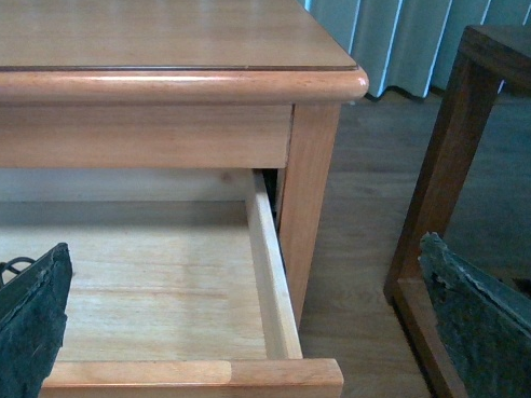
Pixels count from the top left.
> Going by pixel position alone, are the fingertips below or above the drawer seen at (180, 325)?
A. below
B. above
B.
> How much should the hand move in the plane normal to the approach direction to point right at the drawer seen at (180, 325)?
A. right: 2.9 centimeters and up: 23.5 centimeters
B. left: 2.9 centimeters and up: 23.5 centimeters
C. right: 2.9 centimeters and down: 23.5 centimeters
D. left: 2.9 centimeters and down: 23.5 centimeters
D.
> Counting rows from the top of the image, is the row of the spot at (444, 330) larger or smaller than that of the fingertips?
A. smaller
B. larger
B.
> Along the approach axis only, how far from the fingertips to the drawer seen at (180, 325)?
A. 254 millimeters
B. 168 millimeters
B.
